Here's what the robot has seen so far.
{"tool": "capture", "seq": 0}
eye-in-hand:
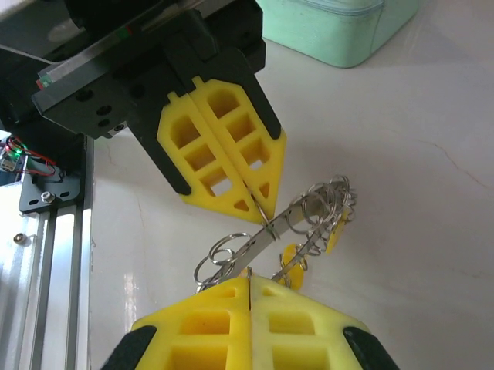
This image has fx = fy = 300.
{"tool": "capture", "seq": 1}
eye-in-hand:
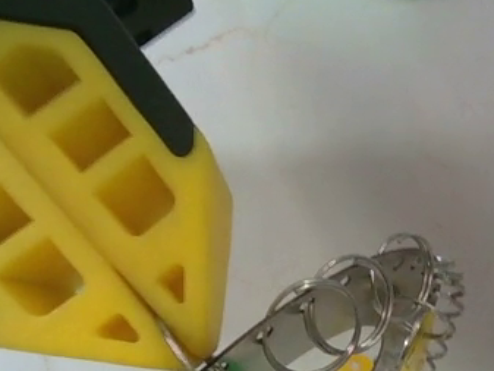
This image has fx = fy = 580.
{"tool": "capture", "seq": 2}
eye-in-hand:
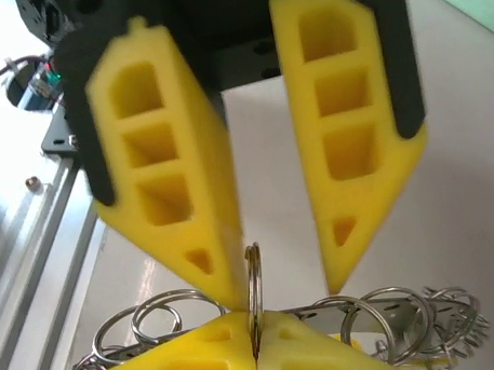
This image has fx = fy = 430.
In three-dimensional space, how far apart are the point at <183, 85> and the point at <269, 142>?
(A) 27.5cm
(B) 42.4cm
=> (A) 27.5cm
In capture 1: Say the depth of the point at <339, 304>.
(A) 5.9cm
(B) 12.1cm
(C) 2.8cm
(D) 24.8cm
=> (B) 12.1cm
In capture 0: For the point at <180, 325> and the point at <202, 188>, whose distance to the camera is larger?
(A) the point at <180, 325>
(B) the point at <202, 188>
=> (B) the point at <202, 188>
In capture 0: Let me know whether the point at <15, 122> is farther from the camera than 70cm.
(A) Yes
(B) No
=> (B) No
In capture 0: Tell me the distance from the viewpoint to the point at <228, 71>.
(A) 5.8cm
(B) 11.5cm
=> (B) 11.5cm
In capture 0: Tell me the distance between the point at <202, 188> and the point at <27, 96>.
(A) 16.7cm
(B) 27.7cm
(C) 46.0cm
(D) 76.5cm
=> (B) 27.7cm
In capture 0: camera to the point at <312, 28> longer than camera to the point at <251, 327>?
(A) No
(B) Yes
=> (B) Yes
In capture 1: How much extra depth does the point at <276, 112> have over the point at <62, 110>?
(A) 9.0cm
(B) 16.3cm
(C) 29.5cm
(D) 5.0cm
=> (C) 29.5cm
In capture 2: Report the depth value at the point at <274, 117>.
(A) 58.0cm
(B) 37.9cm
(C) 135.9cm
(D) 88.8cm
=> (B) 37.9cm
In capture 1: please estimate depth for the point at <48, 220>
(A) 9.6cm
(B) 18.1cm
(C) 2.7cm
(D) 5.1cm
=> (A) 9.6cm
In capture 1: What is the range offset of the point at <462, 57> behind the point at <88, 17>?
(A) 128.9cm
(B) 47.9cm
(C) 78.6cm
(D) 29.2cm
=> (D) 29.2cm
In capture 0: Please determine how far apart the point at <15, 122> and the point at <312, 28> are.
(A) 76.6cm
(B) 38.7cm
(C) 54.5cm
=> (B) 38.7cm
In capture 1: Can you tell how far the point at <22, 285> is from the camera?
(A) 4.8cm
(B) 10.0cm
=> (B) 10.0cm
